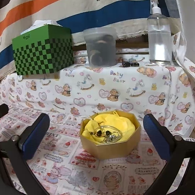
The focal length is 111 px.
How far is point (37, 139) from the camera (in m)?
0.072
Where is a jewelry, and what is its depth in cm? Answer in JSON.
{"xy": [106, 134], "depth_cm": 21.6}
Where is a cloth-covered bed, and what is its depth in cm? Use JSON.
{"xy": [137, 86], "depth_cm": 25.4}
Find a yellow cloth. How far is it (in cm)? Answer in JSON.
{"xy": [114, 125], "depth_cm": 23.9}
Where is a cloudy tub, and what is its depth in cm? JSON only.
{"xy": [100, 47], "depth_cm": 27.4}
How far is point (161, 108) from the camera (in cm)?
26.4
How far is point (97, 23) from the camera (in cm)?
33.5
